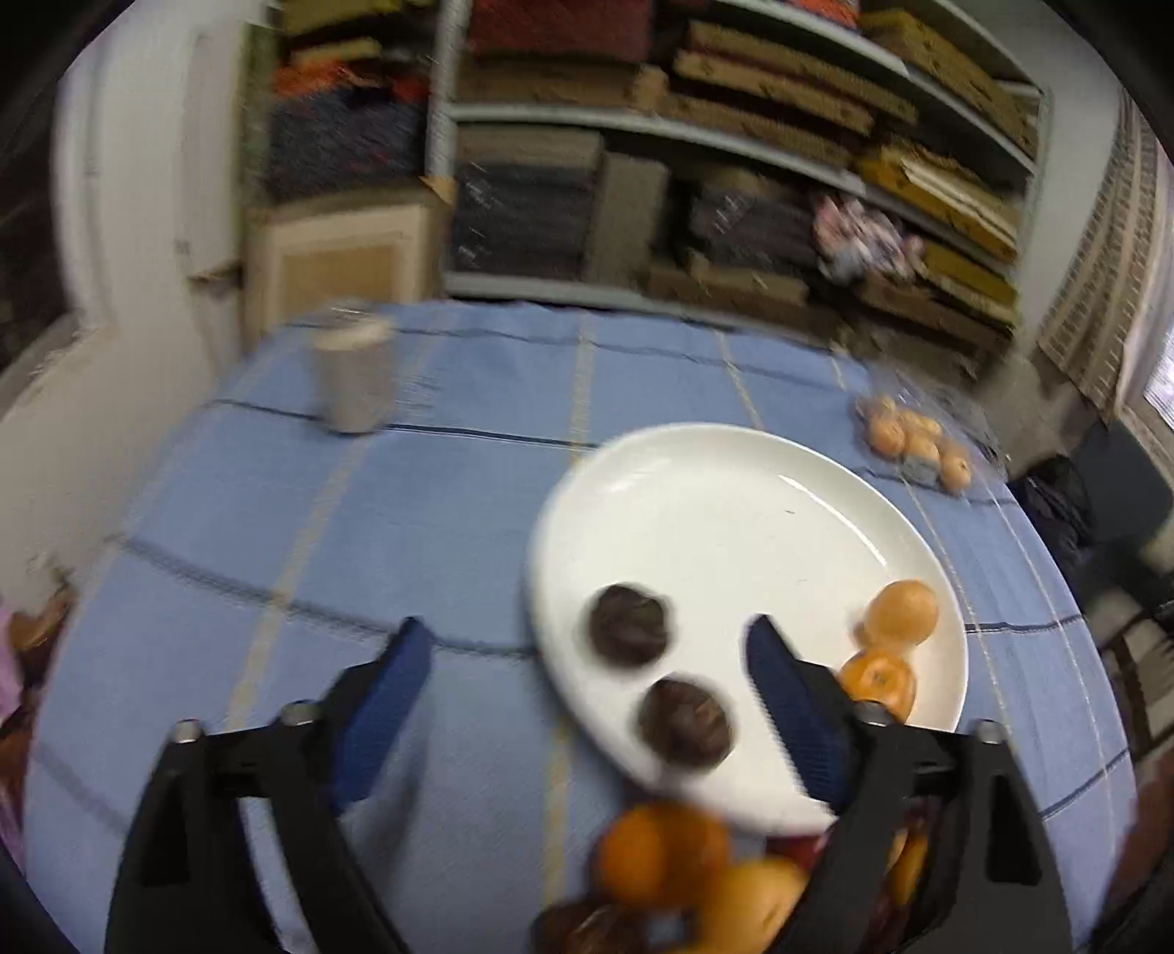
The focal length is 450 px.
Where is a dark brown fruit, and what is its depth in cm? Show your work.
Pixel: (629, 621)
Edges: (588, 625), (666, 625)
Apparent span = 666 - 588 = 78 px
True span: about 3.4 cm
Depth = focal length * true span / apparent span = 450 * 3.4 / 78 = 19.6 cm
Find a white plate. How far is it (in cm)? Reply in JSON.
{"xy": [735, 525], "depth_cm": 27.8}
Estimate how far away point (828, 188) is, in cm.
95.3
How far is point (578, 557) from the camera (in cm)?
22.3
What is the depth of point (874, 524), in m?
0.273
